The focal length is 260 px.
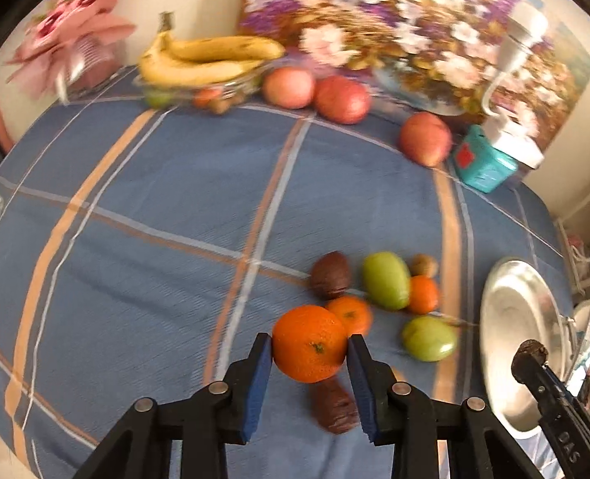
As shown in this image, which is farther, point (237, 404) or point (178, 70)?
point (178, 70)

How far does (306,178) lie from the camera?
268 millimetres

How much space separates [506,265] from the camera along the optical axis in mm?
234

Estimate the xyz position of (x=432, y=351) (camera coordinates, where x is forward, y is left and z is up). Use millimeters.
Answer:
(174, -115, -90)

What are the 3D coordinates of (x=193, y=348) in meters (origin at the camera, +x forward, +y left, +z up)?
(0.170, 0.078, -0.081)

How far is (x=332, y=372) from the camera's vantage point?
0.106 meters

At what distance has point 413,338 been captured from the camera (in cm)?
18.1

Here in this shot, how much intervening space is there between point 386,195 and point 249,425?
268 mm

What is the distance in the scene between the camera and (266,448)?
0.458 ft

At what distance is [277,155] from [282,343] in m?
0.225

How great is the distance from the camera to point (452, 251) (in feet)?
0.837

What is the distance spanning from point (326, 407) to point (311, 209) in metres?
0.177

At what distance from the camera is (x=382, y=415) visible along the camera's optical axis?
57mm

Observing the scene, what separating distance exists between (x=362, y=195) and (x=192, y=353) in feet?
0.740

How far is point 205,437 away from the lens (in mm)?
46

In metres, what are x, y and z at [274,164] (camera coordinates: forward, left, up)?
(0.272, 0.023, 0.084)

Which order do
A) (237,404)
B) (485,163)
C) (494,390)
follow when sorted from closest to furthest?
1. (237,404)
2. (494,390)
3. (485,163)

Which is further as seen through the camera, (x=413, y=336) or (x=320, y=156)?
(x=320, y=156)

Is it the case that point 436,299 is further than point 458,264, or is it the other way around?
point 458,264

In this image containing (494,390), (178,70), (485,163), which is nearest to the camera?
(494,390)

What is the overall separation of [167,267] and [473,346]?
1.037 ft

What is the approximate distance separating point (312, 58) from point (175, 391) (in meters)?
0.447

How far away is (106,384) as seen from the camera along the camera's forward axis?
0.139m
